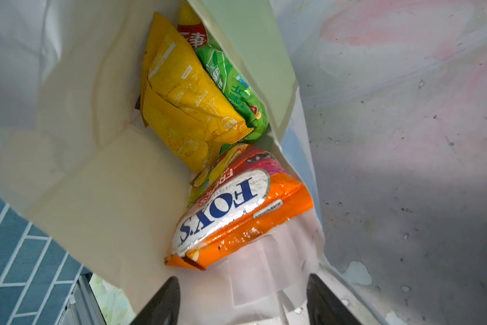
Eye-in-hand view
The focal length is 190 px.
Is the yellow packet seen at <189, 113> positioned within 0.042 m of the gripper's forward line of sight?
no
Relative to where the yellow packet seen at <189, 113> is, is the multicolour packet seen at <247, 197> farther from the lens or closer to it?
closer
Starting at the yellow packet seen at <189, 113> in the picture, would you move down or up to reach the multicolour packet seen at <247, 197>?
down
